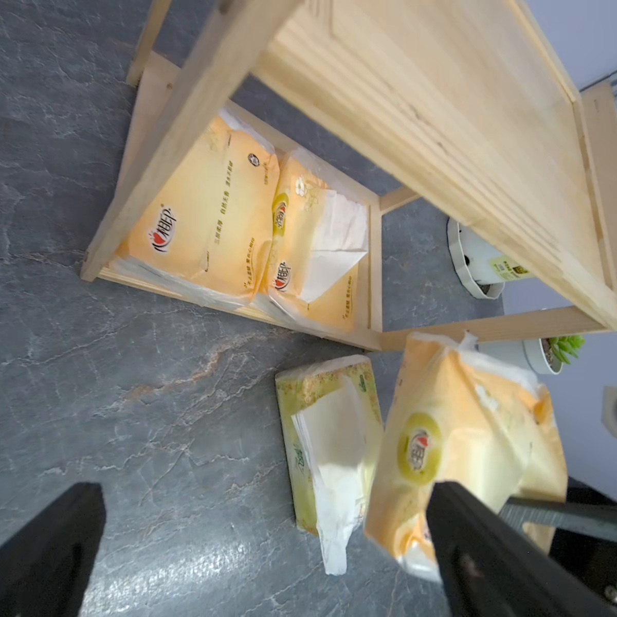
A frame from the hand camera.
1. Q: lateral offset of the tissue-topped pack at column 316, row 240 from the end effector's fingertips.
4.9 centimeters right.
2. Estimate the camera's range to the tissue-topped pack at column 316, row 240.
29.7 centimeters.
